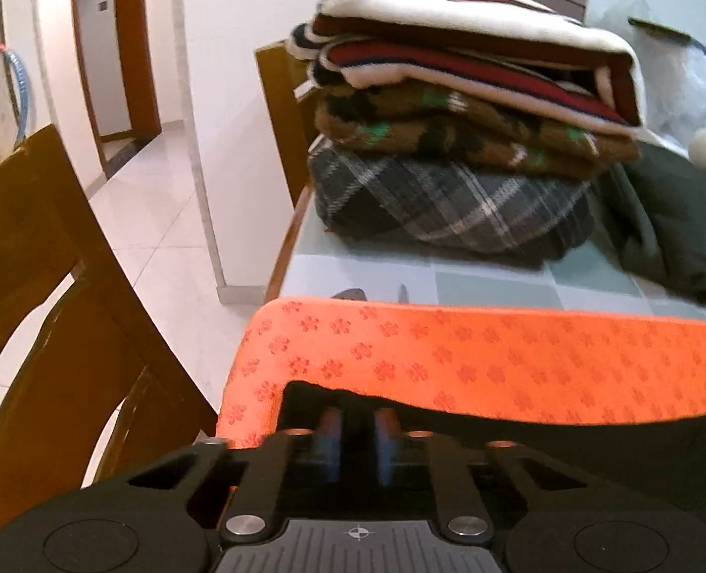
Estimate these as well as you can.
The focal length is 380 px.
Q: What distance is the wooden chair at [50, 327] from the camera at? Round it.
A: Estimated at 20 centimetres.
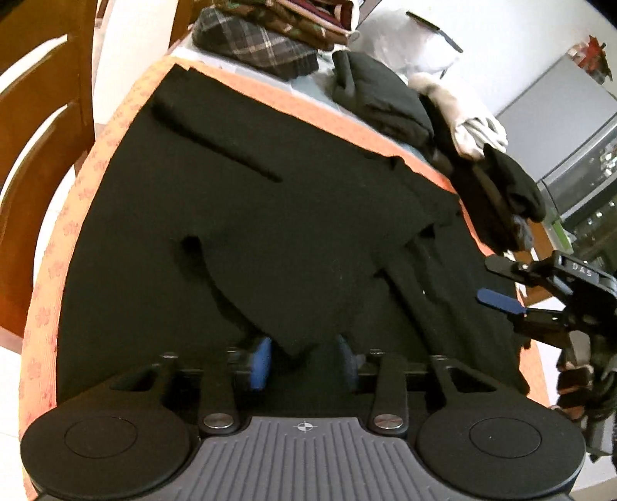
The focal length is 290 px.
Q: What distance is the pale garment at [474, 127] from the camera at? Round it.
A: Estimated at 51 centimetres.
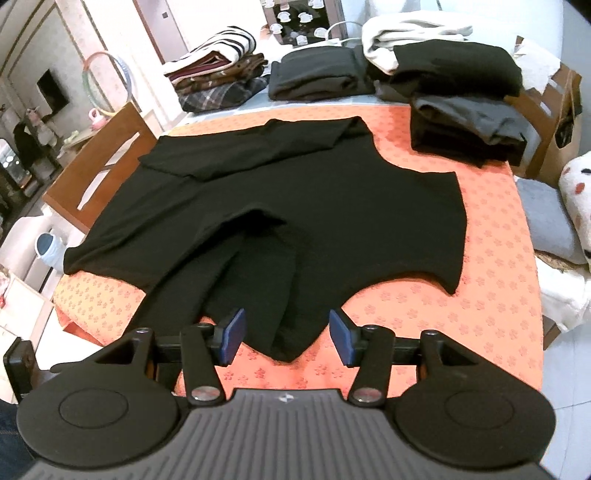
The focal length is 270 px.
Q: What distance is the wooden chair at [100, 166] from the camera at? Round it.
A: Estimated at 65 centimetres.
